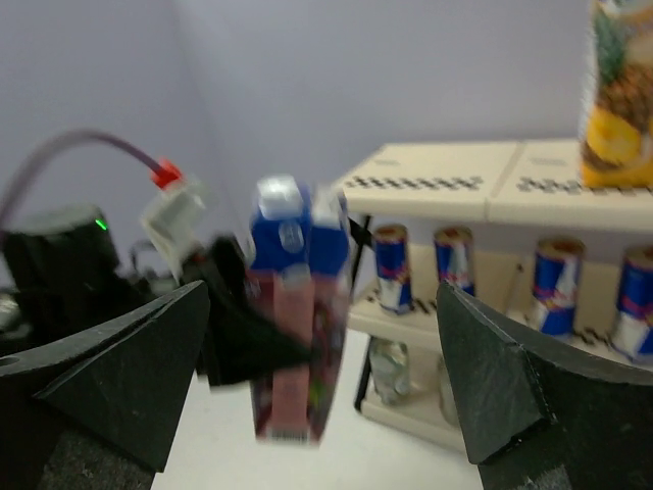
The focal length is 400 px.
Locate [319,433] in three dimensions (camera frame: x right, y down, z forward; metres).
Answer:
(-0.013, 0.172, 0.361)

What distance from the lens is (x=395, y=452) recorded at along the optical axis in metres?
0.658

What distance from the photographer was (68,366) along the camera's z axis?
0.248ft

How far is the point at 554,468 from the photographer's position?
0.071 meters

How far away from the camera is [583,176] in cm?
43.5

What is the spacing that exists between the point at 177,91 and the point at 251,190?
28.7 centimetres

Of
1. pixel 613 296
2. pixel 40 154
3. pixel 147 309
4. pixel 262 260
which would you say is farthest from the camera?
pixel 40 154

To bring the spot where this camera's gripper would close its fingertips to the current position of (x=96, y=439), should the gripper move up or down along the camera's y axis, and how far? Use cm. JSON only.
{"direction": "down", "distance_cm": 2.2}

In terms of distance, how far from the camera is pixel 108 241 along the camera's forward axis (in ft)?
1.015

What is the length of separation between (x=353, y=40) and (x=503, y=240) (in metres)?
0.449

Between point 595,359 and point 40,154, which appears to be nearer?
point 595,359

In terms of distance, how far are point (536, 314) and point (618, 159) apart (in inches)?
8.03

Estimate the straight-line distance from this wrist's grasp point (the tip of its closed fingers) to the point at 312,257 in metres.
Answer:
0.134

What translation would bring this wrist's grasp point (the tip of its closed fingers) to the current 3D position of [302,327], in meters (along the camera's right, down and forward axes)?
(-0.019, 0.046, 0.159)

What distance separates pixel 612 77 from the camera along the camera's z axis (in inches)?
14.85

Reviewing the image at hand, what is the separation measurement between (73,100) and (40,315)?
618 mm

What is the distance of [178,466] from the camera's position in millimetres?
709

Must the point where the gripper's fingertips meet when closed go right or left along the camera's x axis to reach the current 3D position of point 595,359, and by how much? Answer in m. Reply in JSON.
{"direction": "right", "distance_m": 0.058}

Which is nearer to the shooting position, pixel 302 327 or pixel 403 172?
pixel 302 327

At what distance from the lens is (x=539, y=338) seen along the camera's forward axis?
94 mm

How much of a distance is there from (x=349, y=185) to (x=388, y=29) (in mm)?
307

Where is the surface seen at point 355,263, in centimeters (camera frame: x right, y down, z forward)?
(3.5, 3.5, 67.2)

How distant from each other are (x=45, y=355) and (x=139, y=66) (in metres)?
0.932

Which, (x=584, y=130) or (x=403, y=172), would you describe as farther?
(x=403, y=172)

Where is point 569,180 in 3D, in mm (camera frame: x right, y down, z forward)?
(270, -72, 456)

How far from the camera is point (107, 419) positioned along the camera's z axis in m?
0.086

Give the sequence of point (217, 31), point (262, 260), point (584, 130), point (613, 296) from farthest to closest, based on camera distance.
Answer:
point (217, 31)
point (613, 296)
point (584, 130)
point (262, 260)
